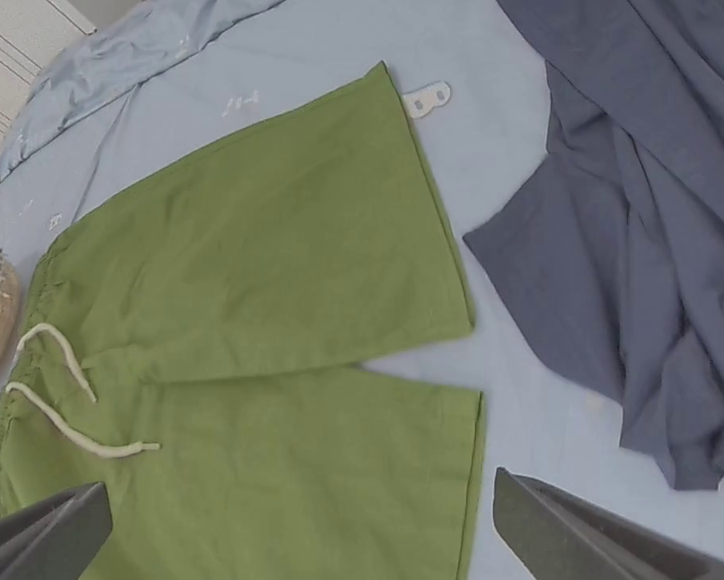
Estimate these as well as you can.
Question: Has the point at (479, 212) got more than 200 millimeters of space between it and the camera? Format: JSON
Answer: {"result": true}

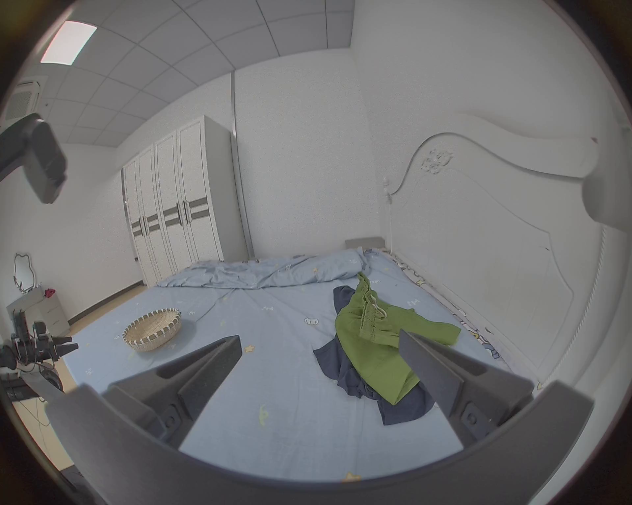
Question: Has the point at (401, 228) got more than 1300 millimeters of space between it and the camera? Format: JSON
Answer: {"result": false}

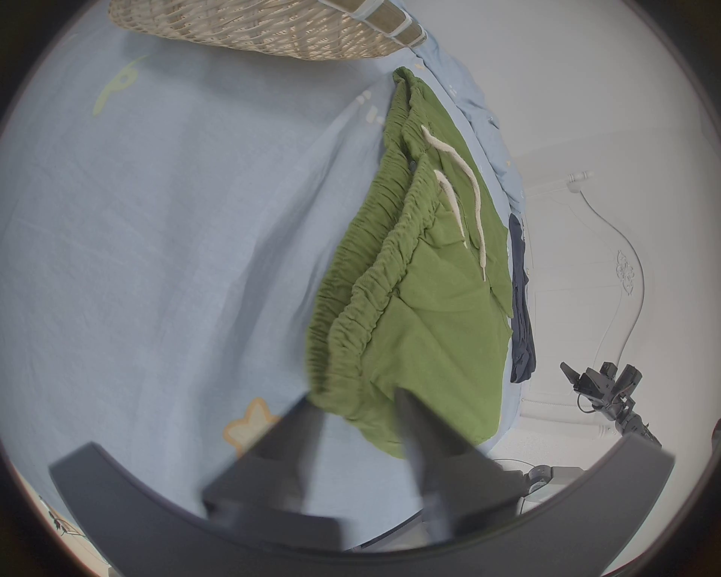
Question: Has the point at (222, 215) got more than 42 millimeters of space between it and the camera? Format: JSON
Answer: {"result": true}

